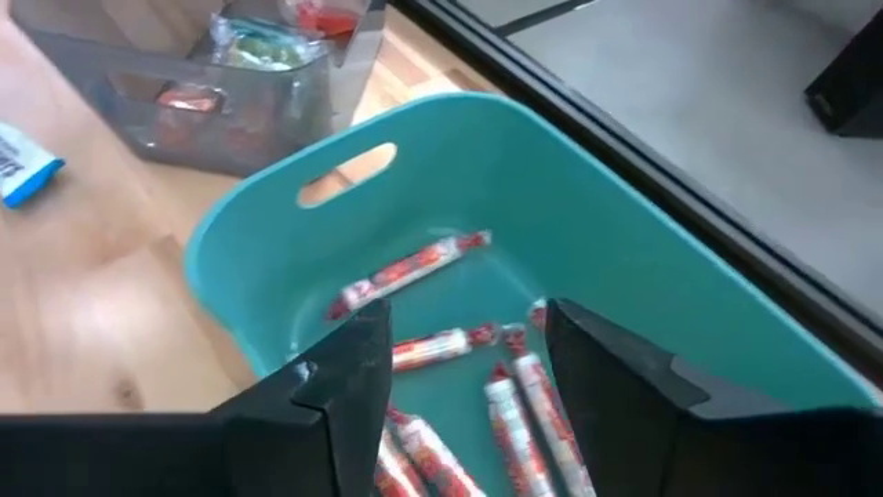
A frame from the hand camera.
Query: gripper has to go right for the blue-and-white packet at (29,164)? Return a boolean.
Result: false
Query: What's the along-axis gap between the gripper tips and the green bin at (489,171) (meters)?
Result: 0.116
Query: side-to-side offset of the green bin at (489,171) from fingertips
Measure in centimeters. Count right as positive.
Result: 1.3
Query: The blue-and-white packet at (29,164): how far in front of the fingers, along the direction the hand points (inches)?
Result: 5.2
